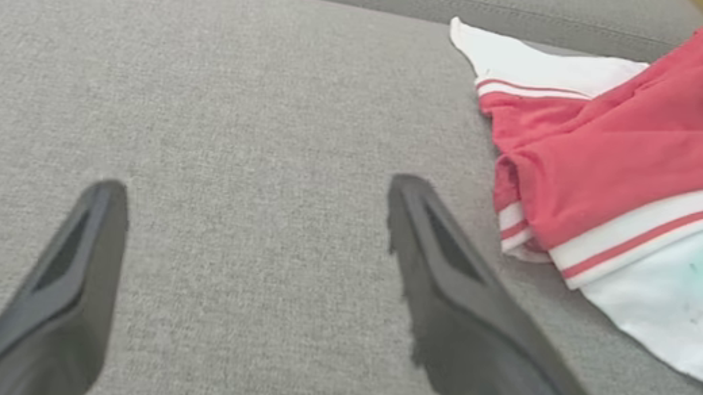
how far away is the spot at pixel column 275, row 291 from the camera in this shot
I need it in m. Approximately 0.234 m.
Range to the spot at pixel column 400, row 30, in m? The depth is 0.436 m.
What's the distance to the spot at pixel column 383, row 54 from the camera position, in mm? I'd estimate 395 mm.
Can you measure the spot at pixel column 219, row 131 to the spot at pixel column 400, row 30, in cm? Approximately 19.0 cm.
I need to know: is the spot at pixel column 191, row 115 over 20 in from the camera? no
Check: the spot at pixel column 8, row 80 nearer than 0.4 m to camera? yes
